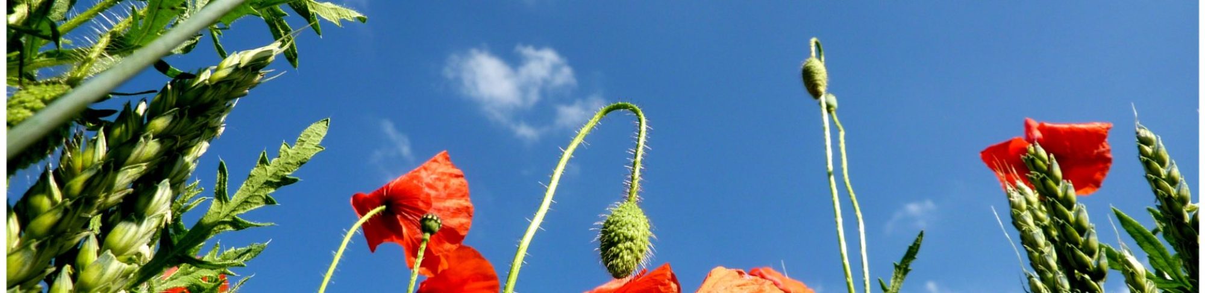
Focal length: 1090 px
The red poppy flower at column 1065, row 149 is at a depth of 460 mm.
